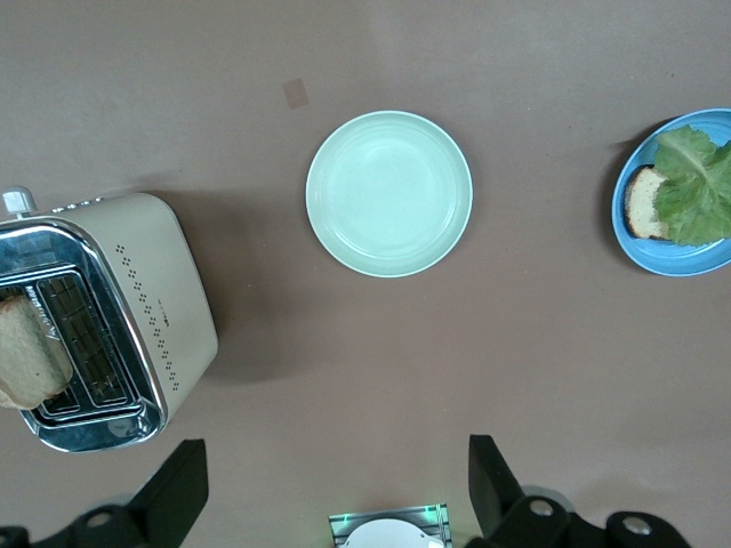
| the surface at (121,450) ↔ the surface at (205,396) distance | 180 mm |
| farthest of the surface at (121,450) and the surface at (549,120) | the surface at (121,450) |
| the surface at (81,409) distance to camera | 455 mm |
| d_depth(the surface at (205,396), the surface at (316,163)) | 133 mm |
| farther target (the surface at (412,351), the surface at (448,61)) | the surface at (412,351) |
